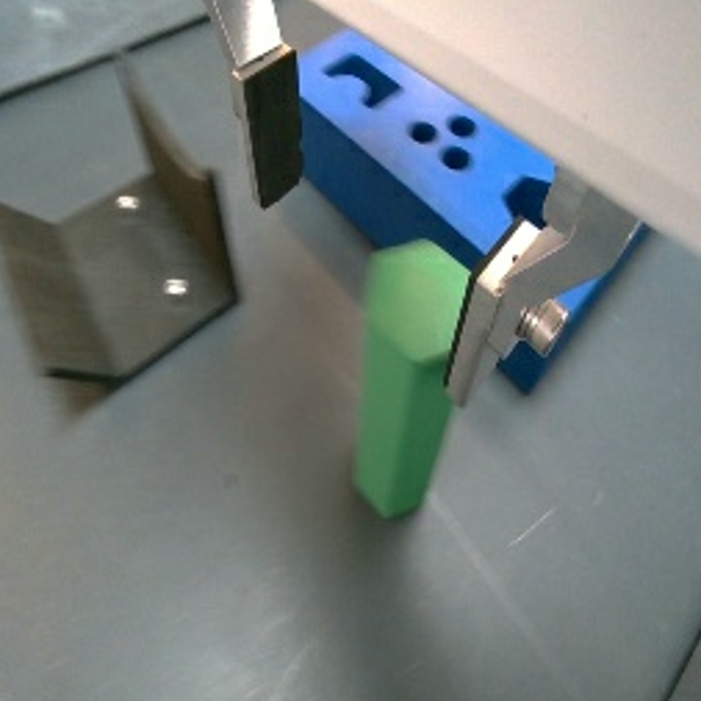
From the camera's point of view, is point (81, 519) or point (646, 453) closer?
point (81, 519)

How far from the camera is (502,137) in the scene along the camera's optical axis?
27.2 cm

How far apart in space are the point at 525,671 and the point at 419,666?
4.5 centimetres

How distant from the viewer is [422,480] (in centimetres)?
19.5

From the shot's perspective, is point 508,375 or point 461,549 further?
point 508,375

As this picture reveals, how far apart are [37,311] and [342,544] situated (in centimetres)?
18.3

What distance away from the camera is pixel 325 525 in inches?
8.27

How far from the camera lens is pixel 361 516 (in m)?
0.212

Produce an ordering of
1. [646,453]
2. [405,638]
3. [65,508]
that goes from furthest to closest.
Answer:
[646,453]
[65,508]
[405,638]

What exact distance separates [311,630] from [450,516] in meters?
0.077

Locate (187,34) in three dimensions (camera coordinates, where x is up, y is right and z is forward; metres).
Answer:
(0.236, -0.163, 0.424)

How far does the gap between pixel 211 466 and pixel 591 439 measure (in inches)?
7.99

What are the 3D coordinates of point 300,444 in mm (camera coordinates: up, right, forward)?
(-37, -27, 229)

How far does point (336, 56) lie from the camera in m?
0.311

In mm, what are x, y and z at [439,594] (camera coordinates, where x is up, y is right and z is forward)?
(-84, 40, 198)

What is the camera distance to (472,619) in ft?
0.634

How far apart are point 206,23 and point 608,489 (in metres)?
0.463

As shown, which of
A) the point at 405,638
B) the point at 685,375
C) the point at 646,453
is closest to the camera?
the point at 405,638

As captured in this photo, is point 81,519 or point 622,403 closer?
point 81,519

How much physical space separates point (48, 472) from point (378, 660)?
0.179 metres

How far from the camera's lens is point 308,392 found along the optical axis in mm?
243

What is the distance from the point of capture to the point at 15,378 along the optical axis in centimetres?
24.1

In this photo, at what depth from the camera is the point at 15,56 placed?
36.3 cm
